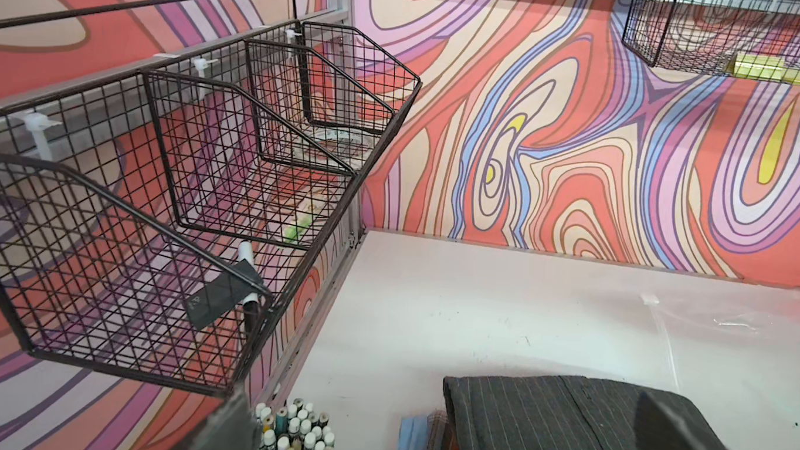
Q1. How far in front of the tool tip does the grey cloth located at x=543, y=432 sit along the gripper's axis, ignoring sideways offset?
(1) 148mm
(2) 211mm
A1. (1)

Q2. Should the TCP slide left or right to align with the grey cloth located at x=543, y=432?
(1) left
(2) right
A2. (2)

